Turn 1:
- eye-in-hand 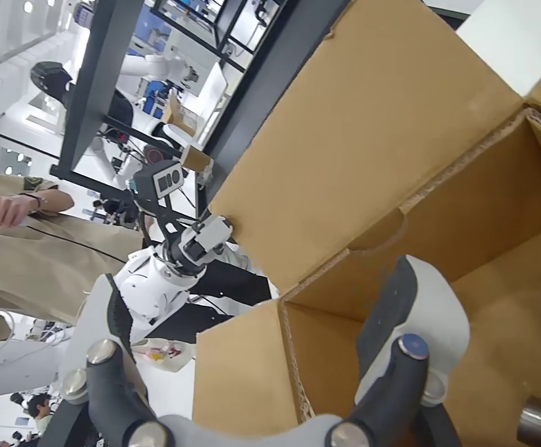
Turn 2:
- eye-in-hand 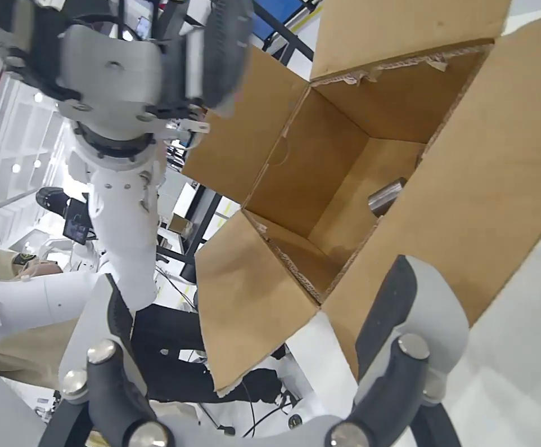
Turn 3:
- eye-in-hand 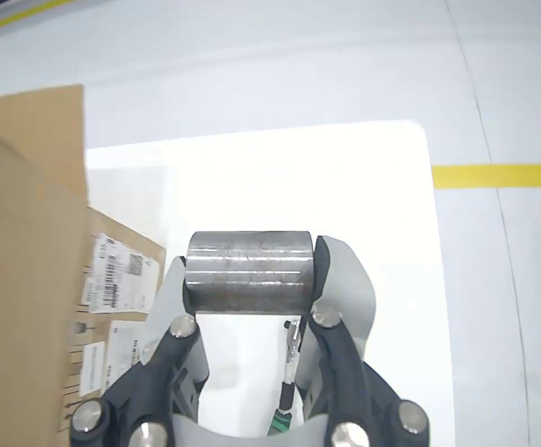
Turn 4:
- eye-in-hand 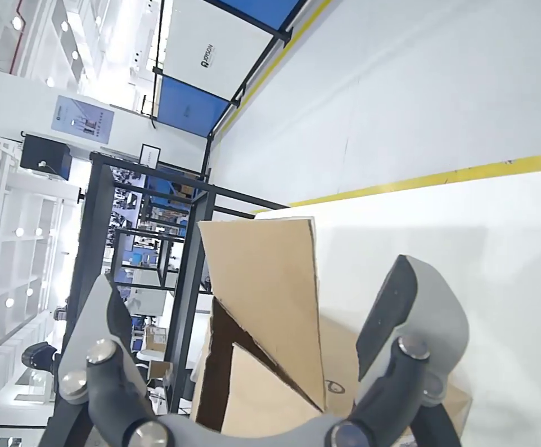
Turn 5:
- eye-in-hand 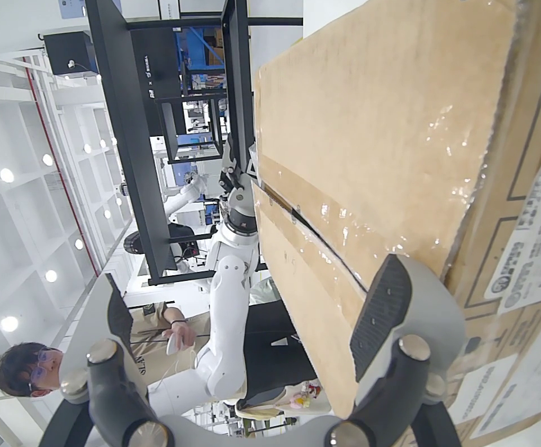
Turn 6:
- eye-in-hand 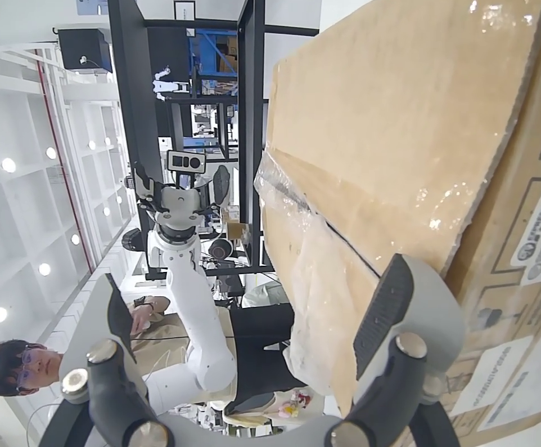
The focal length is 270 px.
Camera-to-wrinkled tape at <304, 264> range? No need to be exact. Roughly 9 inches.
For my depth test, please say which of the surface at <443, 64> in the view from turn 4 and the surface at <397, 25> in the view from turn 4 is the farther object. The surface at <397, 25> in the view from turn 4.
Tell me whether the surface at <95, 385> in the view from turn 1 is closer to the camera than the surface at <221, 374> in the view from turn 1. Yes
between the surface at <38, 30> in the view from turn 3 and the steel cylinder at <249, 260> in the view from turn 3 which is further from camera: The surface at <38, 30> in the view from turn 3, by depth.
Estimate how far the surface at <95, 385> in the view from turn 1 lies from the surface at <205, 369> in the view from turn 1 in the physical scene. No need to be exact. Around 10 inches, point to point.
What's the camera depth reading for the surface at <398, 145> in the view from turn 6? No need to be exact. Around 4 inches.
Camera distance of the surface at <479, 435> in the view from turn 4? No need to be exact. The depth is 8 inches.
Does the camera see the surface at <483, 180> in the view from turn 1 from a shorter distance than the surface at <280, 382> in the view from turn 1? Yes
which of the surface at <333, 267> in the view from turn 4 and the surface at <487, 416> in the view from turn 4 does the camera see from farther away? The surface at <333, 267> in the view from turn 4.
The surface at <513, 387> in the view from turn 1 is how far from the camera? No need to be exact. About 8 inches.
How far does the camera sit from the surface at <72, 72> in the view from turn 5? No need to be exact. 136 inches or so.
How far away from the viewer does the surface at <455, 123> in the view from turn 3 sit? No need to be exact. About 43 inches.
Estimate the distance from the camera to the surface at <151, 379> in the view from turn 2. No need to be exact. That's 37 inches.
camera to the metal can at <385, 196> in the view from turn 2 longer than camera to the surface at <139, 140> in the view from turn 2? Yes
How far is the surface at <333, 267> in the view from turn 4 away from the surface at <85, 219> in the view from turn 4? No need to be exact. Roughly 27 inches in a straight line.
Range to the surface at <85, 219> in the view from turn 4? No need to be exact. Roughly 29 inches.
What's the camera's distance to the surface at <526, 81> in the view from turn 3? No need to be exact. It's roughly 44 inches from the lens.
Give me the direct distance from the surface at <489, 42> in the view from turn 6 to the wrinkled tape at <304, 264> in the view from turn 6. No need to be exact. It comes to 7 inches.
